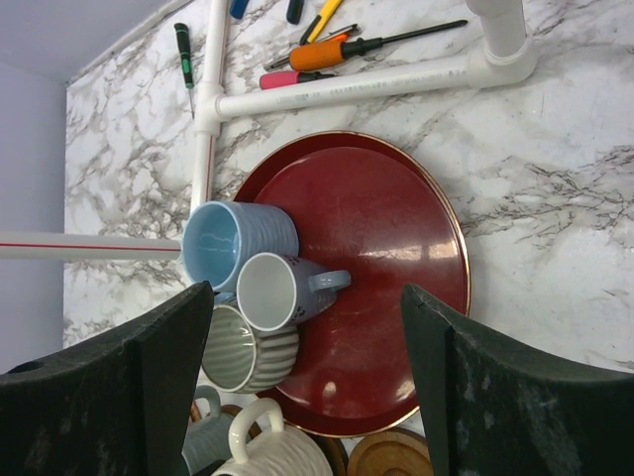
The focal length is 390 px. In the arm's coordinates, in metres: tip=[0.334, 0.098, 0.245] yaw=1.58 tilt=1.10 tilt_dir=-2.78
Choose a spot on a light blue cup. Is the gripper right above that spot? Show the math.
Light blue cup: at (225, 232)
Spot straight below the gripper: (461, 288)
Error right in the image ≈ -0.254 m
Error up in the image ≈ 0.067 m
Image right, in the arm's axes = (cos(yaw), sin(yaw)) = (cos(1.58), sin(1.58)) = (-0.009, 1.000)
Image up, in the arm's axes = (-sin(yaw), cos(yaw)) = (-1.000, -0.009)
Move = error right * image right + error up * image up = -0.254 * (-0.009, 1.000) + 0.067 * (-1.000, -0.009) = (-0.065, -0.255) m
New position = tip + move = (0.334, 0.098) + (-0.065, -0.255) = (0.269, -0.157) m
Distance to move = sqrt((-0.065)^2 + (-0.255)^2) = 0.263 m
Lined up (within 0.02 m)? 0.263 >= 0.02, so no
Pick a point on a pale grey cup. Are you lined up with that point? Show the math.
Pale grey cup: at (256, 369)
Spot straight below the gripper: (461, 288)
Error right in the image ≈ -0.171 m
Error up in the image ≈ -0.072 m
Image right, in the arm's axes = (cos(yaw), sin(yaw)) = (cos(1.58), sin(1.58)) = (-0.009, 1.000)
Image up, in the arm's axes = (-sin(yaw), cos(yaw)) = (-1.000, -0.009)
Move = error right * image right + error up * image up = -0.171 * (-0.009, 1.000) + (-0.072) * (-1.000, -0.009) = (0.074, -0.170) m
New position = tip + move = (0.334, 0.098) + (0.074, -0.170) = (0.408, -0.072) m
Distance to move = sqrt(0.074^2 + (-0.170)^2) = 0.185 m
Lined up (within 0.02 m)? 0.185 >= 0.02, so no
